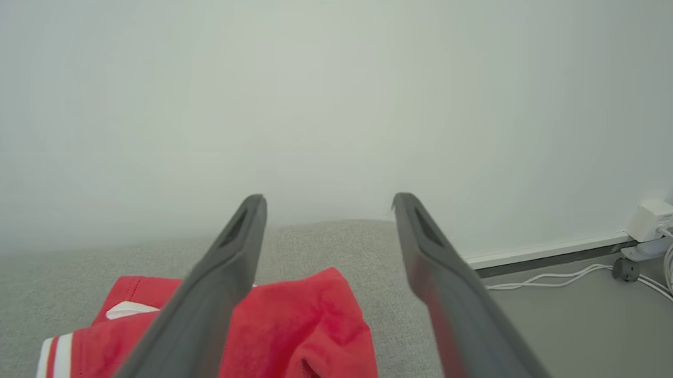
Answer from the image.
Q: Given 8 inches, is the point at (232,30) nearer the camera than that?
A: nope
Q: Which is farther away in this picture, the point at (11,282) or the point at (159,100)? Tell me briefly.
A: The farther one is the point at (159,100).
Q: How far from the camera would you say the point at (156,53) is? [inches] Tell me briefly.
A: About 14 inches.
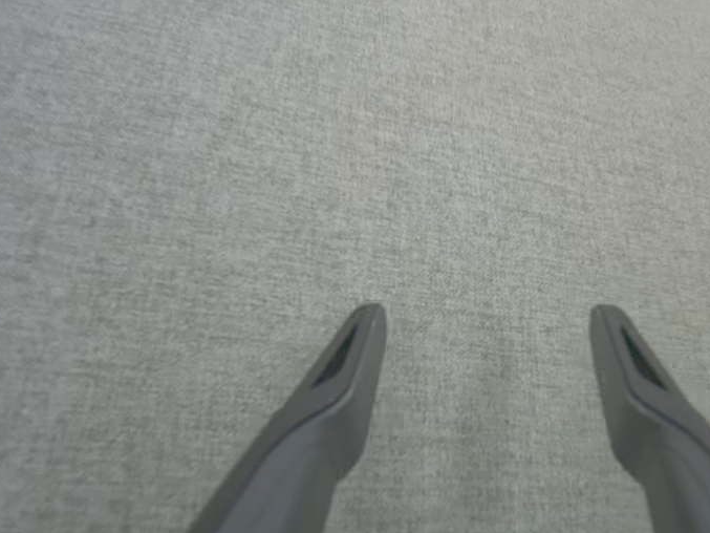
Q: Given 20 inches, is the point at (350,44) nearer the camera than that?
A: yep
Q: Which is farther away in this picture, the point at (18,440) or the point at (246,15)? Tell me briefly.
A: The farther one is the point at (246,15).
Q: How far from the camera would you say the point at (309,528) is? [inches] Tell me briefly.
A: About 3 inches.
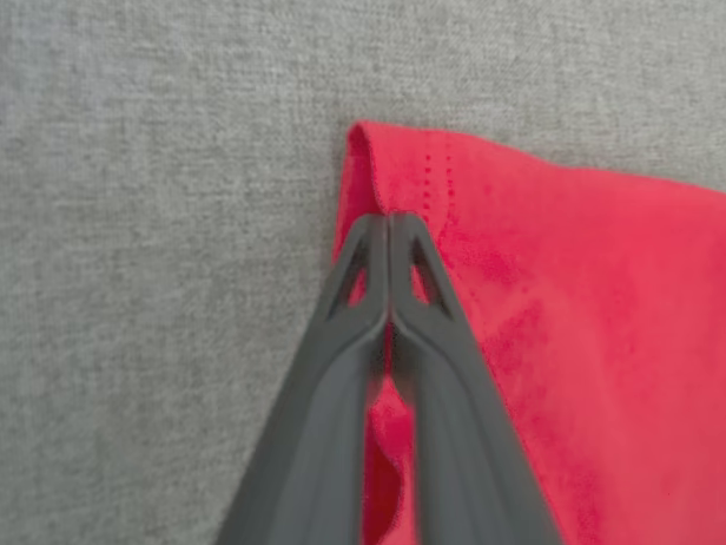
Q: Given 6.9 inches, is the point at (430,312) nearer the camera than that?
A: yep
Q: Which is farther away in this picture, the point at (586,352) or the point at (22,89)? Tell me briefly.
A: The farther one is the point at (586,352).
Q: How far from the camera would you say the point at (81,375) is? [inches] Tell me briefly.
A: About 3 inches.
